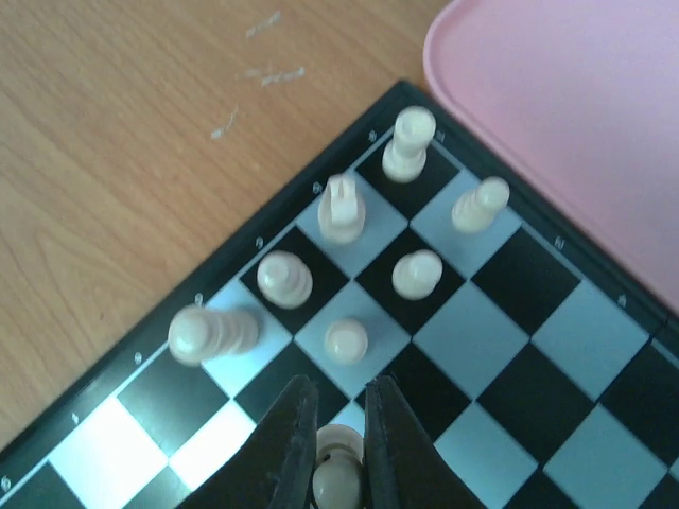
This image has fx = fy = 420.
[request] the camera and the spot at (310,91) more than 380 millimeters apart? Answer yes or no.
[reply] no
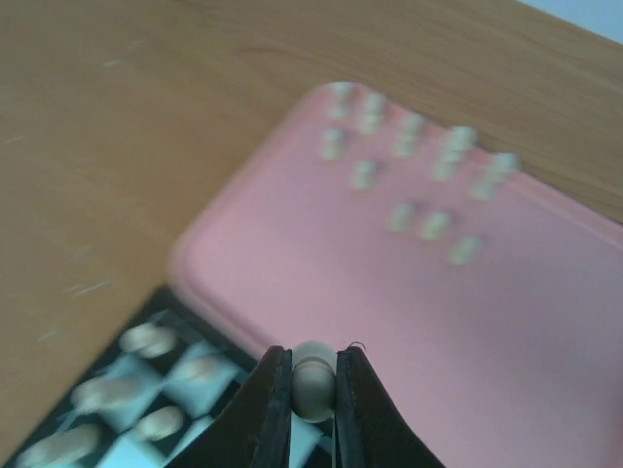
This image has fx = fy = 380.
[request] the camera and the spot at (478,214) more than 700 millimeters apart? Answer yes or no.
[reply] no
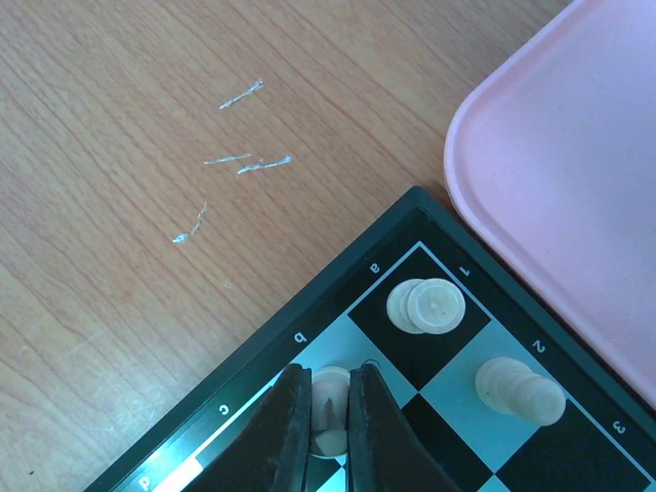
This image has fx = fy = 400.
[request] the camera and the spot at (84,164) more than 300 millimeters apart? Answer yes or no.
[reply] no
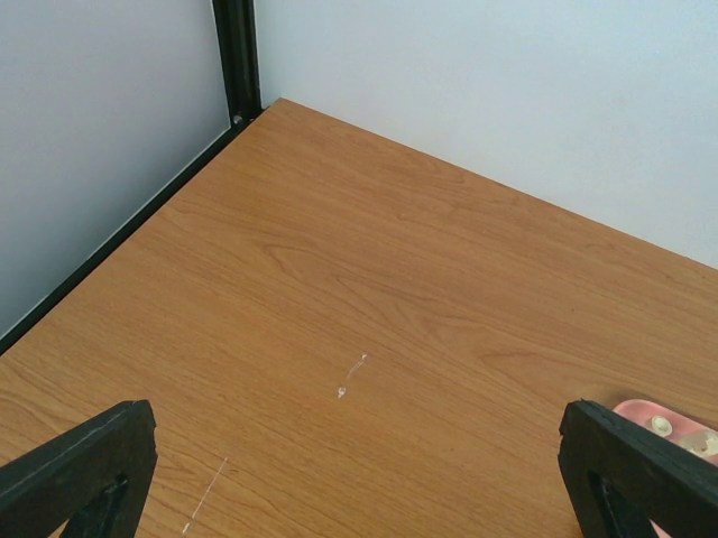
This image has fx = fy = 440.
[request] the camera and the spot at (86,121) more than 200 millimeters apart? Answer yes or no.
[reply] yes
